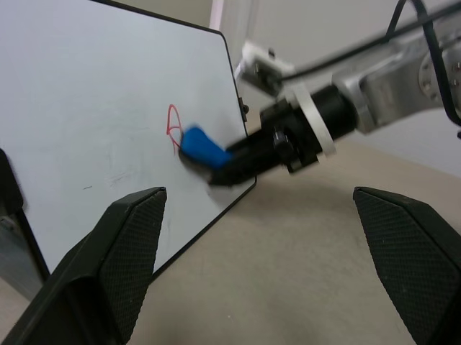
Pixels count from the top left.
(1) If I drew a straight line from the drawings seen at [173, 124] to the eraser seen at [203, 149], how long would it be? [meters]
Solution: 0.033 m.
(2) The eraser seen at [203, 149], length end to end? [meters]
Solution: 0.045 m.
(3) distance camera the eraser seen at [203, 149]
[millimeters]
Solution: 251 mm.
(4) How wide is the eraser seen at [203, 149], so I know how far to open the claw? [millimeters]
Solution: 25 mm.
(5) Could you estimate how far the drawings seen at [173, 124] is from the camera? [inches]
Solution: 9.7 in.
